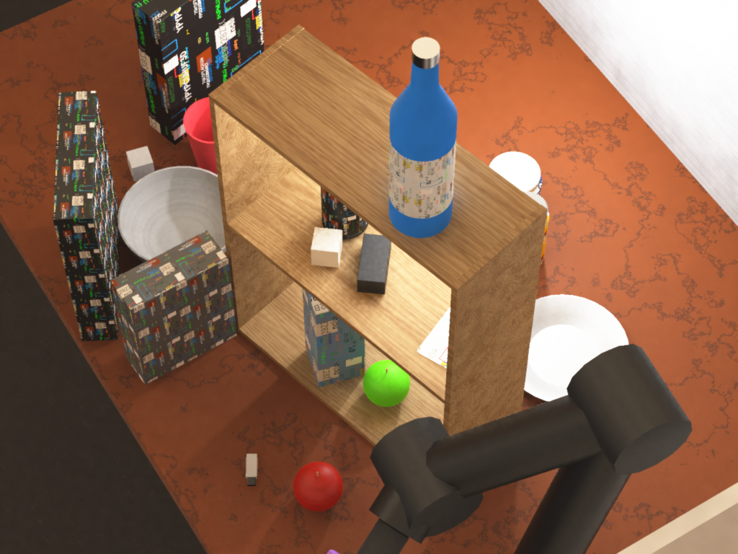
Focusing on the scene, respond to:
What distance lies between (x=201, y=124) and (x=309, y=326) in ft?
1.482

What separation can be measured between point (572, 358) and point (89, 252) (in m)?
0.723

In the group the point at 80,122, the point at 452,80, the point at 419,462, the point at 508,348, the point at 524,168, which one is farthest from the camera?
the point at 452,80

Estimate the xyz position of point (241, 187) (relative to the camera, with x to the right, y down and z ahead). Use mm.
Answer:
(-173, -120, 2607)

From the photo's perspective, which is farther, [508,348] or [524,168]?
[524,168]

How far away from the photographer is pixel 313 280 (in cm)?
258.7

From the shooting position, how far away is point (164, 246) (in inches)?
116.28

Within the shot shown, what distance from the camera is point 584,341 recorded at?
2.857m

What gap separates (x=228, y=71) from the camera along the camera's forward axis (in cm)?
305.1

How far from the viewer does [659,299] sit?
290.2 cm

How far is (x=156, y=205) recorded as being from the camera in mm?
2979

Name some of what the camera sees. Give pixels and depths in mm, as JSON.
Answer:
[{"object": "plug", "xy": [251, 469], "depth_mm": 2736}, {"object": "box", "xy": [175, 306], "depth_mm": 2713}]

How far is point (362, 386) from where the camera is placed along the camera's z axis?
2.809 meters

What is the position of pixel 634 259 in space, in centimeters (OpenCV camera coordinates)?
(40.5, -2.7, 294.3)

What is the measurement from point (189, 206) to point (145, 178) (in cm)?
8.4

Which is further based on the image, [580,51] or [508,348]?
[580,51]

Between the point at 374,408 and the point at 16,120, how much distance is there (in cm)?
78.5

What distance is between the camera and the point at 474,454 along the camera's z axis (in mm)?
2239
